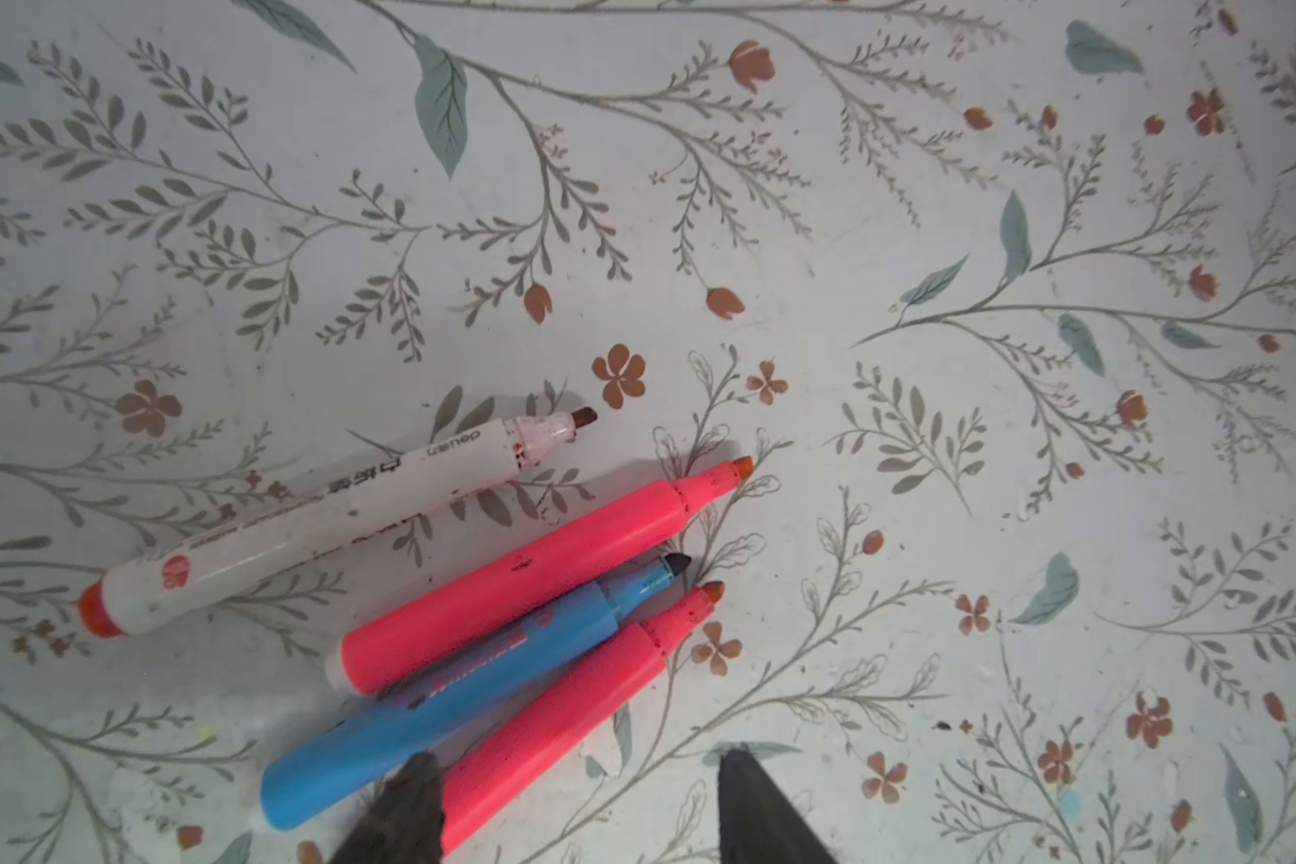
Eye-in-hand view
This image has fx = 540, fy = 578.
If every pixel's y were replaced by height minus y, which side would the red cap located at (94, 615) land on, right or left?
left
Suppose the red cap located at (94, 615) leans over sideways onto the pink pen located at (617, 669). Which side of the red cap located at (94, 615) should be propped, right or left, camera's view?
right
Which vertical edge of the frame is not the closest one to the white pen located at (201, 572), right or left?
right
